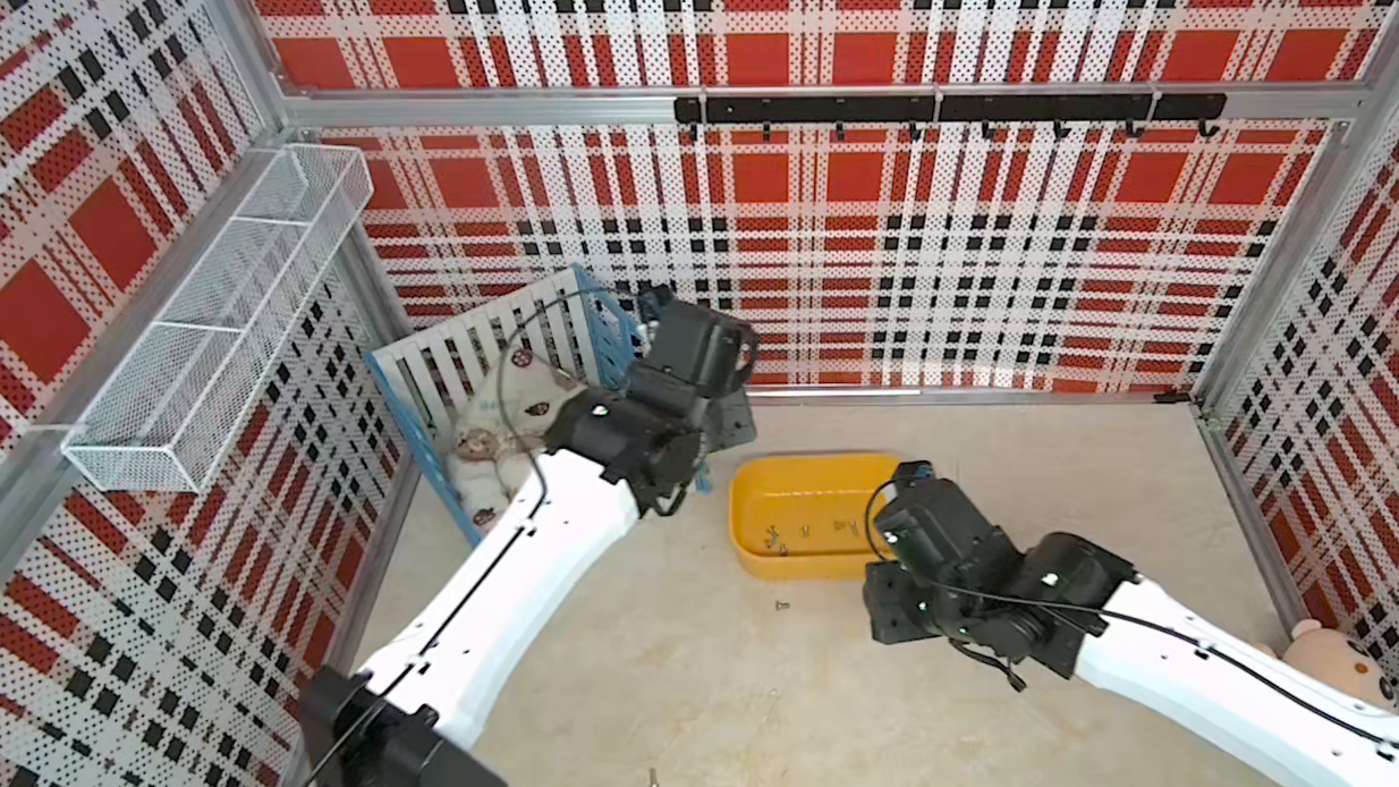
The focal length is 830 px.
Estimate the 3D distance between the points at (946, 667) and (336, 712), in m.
0.688
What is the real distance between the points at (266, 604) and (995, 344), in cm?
100.3
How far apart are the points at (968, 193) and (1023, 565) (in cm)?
64.6
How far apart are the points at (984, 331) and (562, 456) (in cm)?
84.4
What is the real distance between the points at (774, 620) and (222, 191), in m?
0.742
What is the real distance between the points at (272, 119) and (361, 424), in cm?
38.7
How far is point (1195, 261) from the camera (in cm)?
110.6
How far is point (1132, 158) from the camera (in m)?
0.996
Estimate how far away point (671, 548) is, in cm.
107.6
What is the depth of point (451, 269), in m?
1.118
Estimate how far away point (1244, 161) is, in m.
0.989
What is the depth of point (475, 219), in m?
1.056
